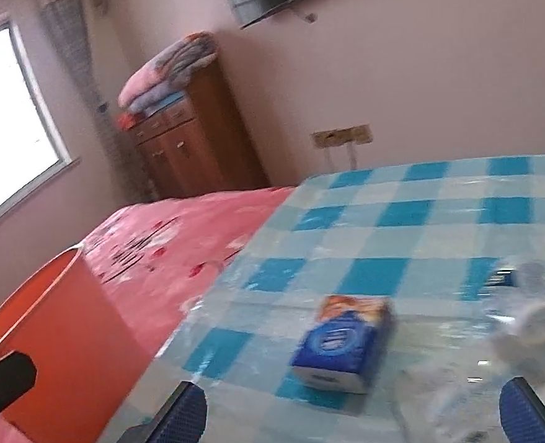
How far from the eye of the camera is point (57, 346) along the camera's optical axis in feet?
0.965

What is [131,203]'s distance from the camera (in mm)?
2938

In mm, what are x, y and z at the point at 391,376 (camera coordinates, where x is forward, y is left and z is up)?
(234, -78, -105)

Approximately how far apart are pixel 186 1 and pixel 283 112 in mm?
993

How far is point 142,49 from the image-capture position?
259.2 cm

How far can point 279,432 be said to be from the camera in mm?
231

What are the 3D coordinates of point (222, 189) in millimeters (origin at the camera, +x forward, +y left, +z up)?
(2289, 304, 194)

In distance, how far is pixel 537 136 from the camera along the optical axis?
1187 mm

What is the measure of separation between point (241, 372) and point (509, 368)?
209 millimetres

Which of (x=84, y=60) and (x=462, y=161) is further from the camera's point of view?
(x=84, y=60)

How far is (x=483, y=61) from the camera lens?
3.912 ft

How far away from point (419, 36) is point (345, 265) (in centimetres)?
131.9

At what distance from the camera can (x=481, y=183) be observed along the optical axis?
40.6 centimetres

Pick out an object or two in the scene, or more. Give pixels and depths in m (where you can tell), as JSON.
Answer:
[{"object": "orange bucket", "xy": [56, 365], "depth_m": 0.290}, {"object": "crushed clear bottle", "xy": [532, 321]}, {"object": "white packet", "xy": [452, 439], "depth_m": 0.159}, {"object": "blue carton", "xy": [345, 344], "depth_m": 0.244}]

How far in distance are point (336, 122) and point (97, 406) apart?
5.715ft

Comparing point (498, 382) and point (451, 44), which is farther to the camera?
point (451, 44)

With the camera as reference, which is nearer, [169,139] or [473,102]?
[473,102]

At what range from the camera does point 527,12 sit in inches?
38.13
